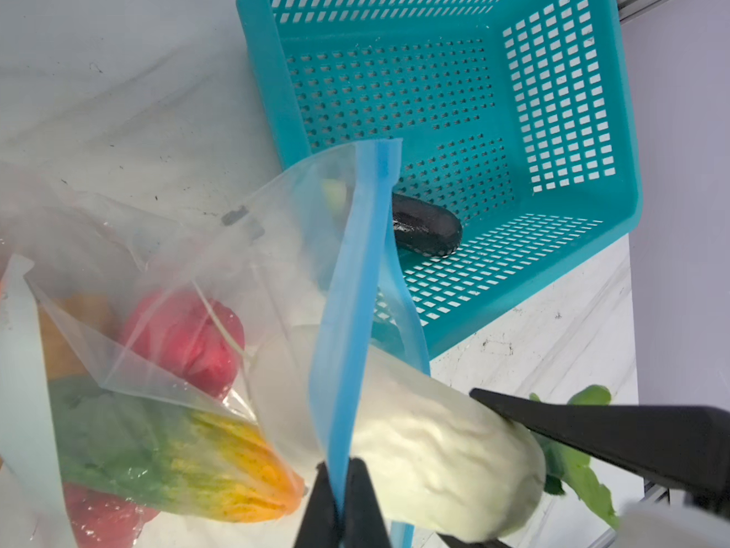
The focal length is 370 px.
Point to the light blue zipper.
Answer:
[357,299]

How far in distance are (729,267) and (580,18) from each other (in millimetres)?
415

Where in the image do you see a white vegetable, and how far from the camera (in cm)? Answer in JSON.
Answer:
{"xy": [432, 461], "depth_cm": 11.5}

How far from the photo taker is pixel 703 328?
22.88 inches

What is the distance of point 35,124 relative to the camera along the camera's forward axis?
0.206m

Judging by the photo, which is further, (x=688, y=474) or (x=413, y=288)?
(x=413, y=288)

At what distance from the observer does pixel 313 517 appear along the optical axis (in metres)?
0.074

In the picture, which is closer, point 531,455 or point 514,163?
point 531,455

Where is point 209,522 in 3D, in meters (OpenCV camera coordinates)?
(-0.111, 0.165, 0.262)

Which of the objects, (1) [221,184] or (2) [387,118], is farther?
(2) [387,118]

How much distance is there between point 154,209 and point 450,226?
9.09 inches

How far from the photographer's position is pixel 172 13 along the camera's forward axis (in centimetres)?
24.5

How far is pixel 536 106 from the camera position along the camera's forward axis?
40.8 centimetres

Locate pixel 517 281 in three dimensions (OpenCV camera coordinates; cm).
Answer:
(11.3, 0.5, 28.7)

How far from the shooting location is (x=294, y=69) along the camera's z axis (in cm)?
29.2

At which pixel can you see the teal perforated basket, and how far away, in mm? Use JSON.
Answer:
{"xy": [455, 116], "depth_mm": 386}

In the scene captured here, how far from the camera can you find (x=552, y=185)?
0.422m

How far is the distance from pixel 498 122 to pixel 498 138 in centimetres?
1.7

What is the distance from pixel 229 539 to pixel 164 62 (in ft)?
1.039

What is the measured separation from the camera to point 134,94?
233mm
